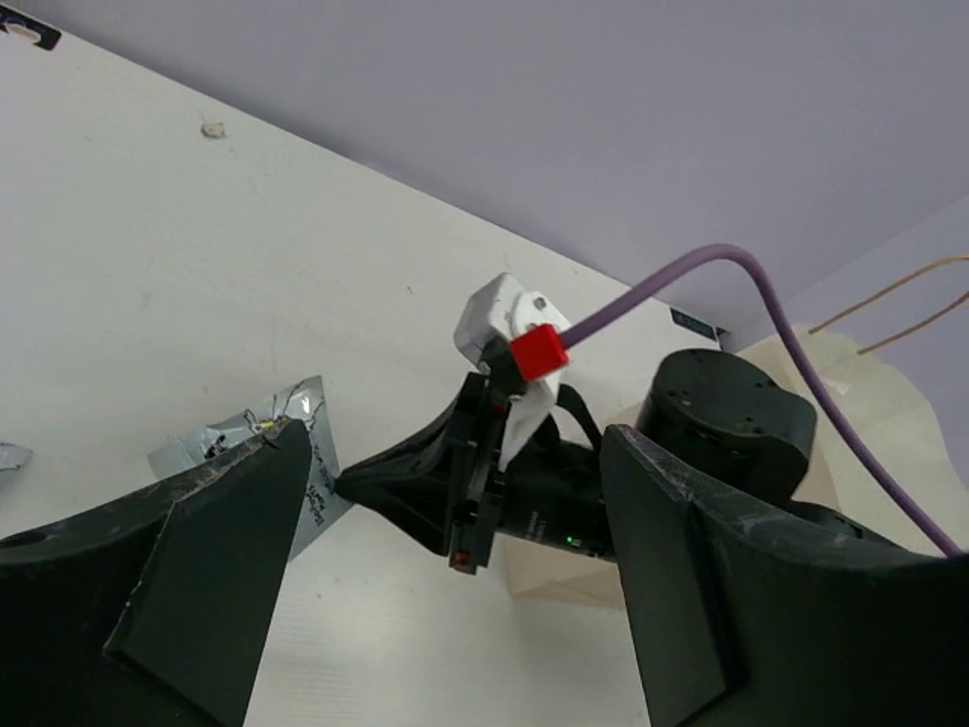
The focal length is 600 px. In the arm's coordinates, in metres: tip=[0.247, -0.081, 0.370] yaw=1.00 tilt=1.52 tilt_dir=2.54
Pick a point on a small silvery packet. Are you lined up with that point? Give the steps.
Small silvery packet: at (300, 400)
Going straight down, the gripper lands at: (169, 657)
Offset right in the picture ~ 0.009 m
Offset up in the picture ~ 0.116 m
Picture right, in the arm's axes = (cos(yaw), sin(yaw)) = (cos(1.00), sin(1.00)) = (0.540, 0.841)
Picture up, in the arm's axes = (-sin(yaw), cos(yaw)) = (-0.841, 0.540)
Move = offset right * picture right + offset up * picture up = 0.009 * (0.540, 0.841) + 0.116 * (-0.841, 0.540) = (-0.093, 0.070) m
New position = tip + move = (0.247, -0.081) + (-0.093, 0.070) = (0.154, -0.011) m
Length of the move = sqrt((-0.093)**2 + 0.070**2) = 0.116 m
Lined up (within 0.02 m)? 0.116 >= 0.02, so no
